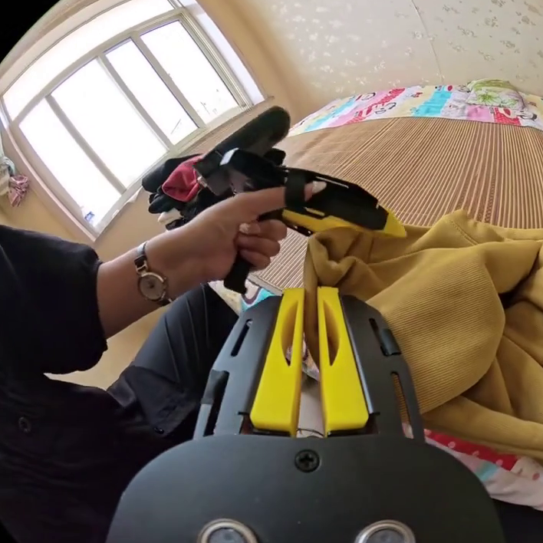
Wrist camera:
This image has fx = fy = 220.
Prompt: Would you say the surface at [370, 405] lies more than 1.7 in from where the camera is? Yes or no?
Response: Yes

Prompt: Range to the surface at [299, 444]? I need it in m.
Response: 0.043 m

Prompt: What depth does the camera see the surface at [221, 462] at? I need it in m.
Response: 0.040 m

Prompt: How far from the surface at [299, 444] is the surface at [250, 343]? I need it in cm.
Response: 4.6 cm

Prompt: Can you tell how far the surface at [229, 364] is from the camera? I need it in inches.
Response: 3.0 in

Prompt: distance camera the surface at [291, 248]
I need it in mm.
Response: 352 mm

